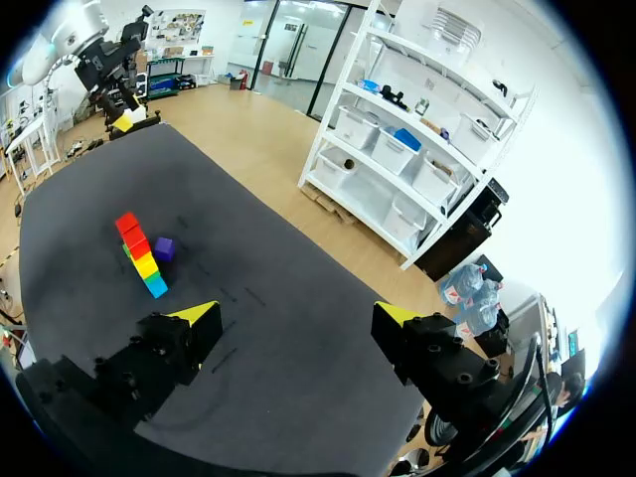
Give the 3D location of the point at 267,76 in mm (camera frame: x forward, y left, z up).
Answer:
(2805, 621, 2630)

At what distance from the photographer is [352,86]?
109.9 centimetres

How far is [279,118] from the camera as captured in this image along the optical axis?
2581 mm

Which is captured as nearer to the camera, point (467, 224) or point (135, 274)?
point (135, 274)

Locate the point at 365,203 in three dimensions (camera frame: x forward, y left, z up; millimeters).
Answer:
(1613, -480, 224)

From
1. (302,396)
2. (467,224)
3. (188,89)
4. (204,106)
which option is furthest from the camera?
(188,89)

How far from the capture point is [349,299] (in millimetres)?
395

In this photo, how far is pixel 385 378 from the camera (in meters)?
0.301

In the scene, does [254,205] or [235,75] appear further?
[235,75]

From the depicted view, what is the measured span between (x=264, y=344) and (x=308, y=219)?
1.271m

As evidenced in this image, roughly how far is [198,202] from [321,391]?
1.489 ft

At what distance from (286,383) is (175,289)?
23.7 cm

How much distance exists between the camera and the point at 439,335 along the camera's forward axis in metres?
0.062

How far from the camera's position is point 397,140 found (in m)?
1.107

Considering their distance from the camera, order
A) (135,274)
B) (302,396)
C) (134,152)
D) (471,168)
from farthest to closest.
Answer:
(471,168)
(134,152)
(135,274)
(302,396)

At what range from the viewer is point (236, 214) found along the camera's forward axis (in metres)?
0.448

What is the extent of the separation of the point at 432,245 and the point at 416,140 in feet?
2.603

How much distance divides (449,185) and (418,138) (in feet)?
1.650

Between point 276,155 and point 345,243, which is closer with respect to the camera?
point 345,243

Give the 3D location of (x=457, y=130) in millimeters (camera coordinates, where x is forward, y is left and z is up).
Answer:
(853, -866, 572)

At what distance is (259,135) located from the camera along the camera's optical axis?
6.972 ft

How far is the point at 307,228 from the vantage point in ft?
4.837

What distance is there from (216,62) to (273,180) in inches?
108.42
